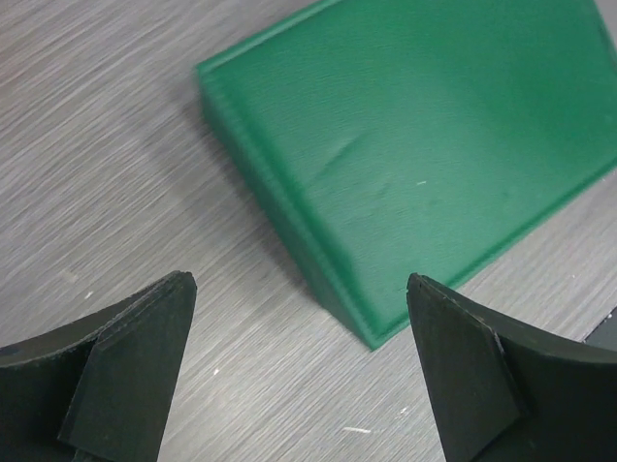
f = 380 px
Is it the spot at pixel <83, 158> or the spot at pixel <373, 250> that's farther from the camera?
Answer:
the spot at pixel <83, 158>
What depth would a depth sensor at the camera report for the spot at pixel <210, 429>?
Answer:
approximately 276 mm
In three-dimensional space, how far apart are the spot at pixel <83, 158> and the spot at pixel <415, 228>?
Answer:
approximately 212 mm
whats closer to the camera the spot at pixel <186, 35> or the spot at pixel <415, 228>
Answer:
the spot at pixel <415, 228>
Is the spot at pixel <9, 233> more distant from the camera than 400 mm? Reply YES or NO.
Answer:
NO
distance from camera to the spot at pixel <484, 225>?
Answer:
approximately 215 mm
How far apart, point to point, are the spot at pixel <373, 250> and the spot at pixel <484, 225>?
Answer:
approximately 68 mm
